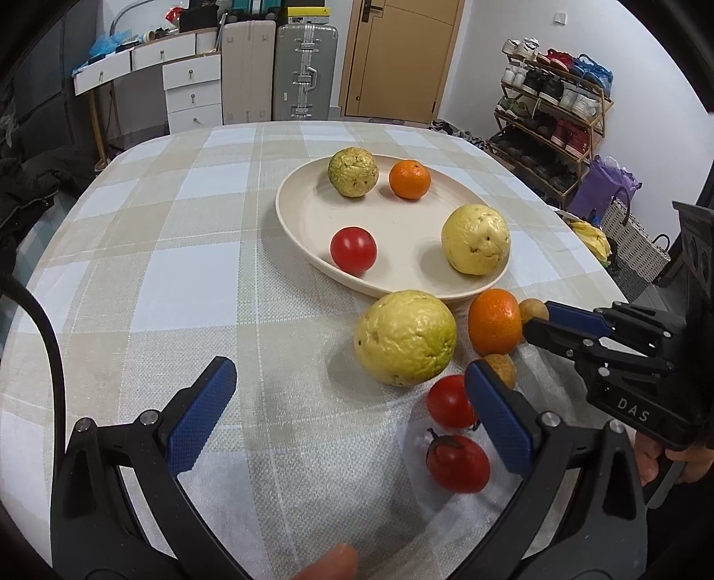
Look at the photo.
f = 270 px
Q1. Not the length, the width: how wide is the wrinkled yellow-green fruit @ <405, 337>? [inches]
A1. 2.2 inches

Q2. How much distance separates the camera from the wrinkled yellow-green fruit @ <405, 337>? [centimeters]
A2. 13.4 centimeters

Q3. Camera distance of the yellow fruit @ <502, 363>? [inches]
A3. 5.8 inches

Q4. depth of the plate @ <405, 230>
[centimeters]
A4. 27.1 centimeters

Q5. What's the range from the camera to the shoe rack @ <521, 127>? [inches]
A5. 55.5 inches

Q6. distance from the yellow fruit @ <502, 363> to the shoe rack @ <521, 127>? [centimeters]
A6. 200.6 centimeters

